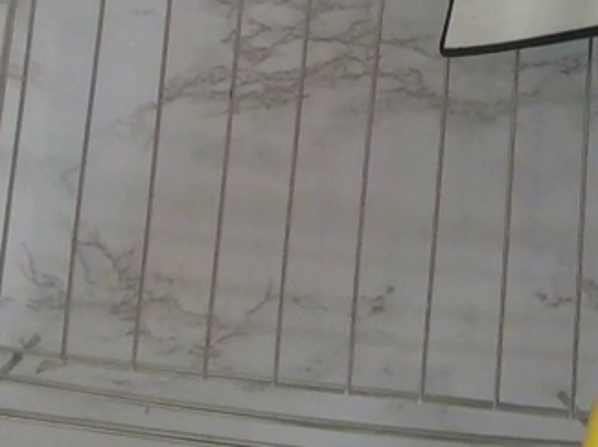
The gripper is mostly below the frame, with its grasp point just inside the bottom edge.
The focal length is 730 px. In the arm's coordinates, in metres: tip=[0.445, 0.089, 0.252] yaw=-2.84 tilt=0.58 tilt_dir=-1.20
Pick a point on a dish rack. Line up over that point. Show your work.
Dish rack: pixel (236, 251)
Spot straight below the gripper: (252, 303)
Offset right in the image ≈ -0.007 m
Offset up in the image ≈ 0.023 m
Image right, in the arm's axes = (cos(yaw), sin(yaw)) = (cos(-2.84), sin(-2.84)) = (-0.955, -0.297)
Image up, in the arm's axes = (-sin(yaw), cos(yaw)) = (0.297, -0.955)
Move = offset right × image right + offset up × image up = -0.007 × (-0.955, -0.297) + 0.023 × (0.297, -0.955) = (0.014, -0.020) m
Target = tip + move = (0.445, 0.089) + (0.014, -0.020) = (0.459, 0.069) m
Length of the move = √(0.014² + (-0.020)²) = 0.024 m
Already lined up (within 0.02 m)? 0.024 ≥ 0.02, so no
